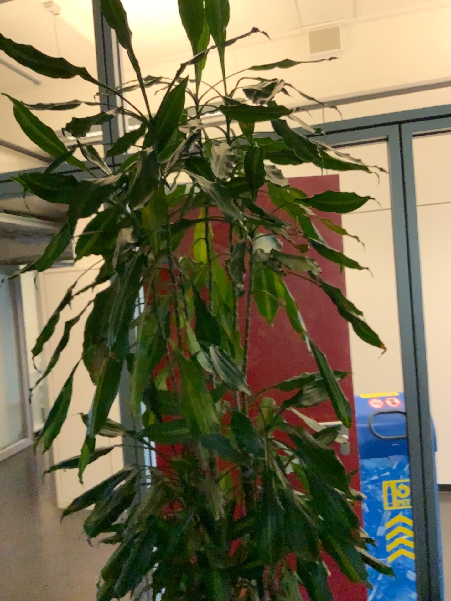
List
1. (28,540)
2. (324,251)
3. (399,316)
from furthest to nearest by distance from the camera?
(28,540), (399,316), (324,251)

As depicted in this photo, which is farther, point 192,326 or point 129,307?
point 192,326

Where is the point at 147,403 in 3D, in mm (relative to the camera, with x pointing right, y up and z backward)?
(-209, -300, -1377)

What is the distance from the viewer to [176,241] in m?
1.10

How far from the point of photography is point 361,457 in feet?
7.20

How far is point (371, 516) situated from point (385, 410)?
46 cm

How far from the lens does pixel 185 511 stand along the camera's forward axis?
1120 millimetres

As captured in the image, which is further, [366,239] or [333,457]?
[366,239]

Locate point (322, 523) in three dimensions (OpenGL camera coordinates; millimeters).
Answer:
(197, -464, -1020)

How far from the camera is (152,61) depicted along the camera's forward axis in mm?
3953

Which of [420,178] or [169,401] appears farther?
[420,178]

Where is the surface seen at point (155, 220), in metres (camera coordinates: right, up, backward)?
(-0.14, 0.15, -1.05)

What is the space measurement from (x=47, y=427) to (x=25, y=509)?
11.3ft

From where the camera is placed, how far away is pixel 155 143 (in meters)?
1.04

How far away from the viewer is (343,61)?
150 inches

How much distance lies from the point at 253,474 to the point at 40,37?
3518 millimetres

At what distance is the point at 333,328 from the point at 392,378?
6.02ft

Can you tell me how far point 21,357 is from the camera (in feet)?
10.2

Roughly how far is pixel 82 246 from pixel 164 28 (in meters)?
3.49

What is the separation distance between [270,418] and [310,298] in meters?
0.92

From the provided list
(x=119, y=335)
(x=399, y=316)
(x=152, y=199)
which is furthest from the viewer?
(x=399, y=316)

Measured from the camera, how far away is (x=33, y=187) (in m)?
0.99

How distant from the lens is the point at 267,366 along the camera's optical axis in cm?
215
